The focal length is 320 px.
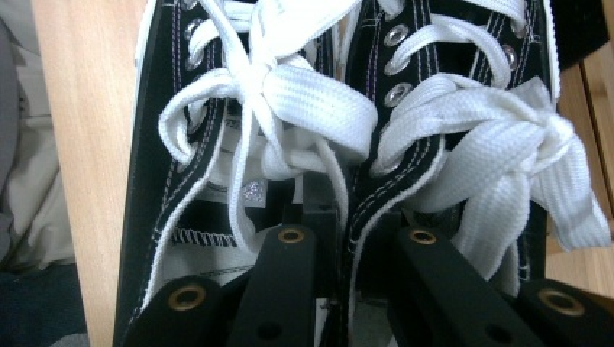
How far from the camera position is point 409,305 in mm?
71

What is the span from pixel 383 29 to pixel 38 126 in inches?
13.89

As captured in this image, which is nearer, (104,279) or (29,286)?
(104,279)

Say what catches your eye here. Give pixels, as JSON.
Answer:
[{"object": "knotted white laces", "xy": [304, 101]}]

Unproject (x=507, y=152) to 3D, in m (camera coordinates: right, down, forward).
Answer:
(0.048, -0.005, 0.075)

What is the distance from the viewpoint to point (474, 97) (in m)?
0.081

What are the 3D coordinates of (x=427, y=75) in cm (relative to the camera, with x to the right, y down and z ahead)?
(3.7, -2.9, 9.5)

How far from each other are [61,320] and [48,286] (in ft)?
0.127

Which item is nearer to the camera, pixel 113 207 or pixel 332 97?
pixel 332 97

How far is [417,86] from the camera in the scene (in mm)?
95

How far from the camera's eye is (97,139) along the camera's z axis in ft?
0.861

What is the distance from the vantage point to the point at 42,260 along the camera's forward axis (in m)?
0.329

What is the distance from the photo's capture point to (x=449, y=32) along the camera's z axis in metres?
0.101

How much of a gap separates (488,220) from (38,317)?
427 millimetres

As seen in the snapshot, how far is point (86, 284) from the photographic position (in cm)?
25.6

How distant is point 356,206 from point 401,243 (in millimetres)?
18

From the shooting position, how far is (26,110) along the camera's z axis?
1.007ft
